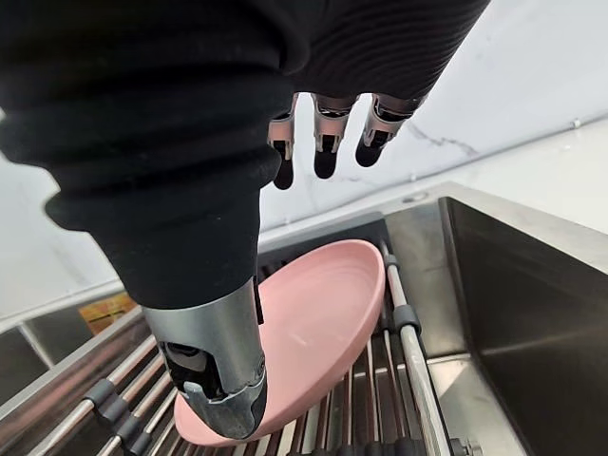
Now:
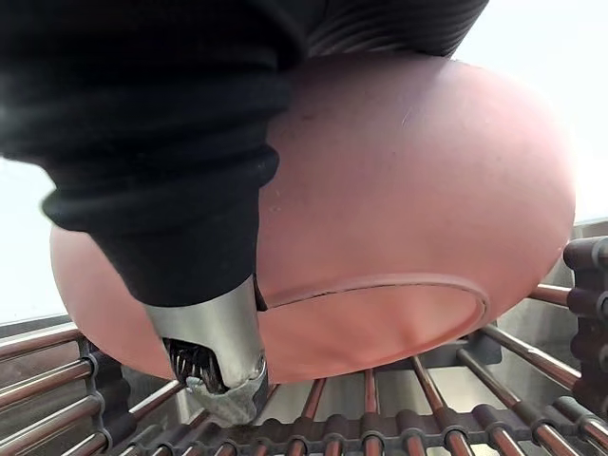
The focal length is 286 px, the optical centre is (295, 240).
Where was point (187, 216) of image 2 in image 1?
on the gripper
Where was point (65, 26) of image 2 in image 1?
on the gripper
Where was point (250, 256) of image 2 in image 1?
on the gripper
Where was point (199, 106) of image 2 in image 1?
on the gripper
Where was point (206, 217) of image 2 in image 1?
on the gripper
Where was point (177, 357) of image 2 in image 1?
on the gripper
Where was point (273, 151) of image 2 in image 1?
on the gripper
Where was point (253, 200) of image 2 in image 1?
on the gripper
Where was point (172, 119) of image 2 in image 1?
on the gripper
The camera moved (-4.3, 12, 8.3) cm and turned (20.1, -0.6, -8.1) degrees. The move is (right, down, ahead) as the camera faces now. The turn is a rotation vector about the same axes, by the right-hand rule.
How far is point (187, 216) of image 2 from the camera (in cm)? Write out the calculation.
Match in image 1: it moves with the camera, so can't triangulate
Depth ≈ 5.4 cm
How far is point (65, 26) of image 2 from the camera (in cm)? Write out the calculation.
Match in image 1: it moves with the camera, so can't triangulate
Depth ≈ 4.1 cm
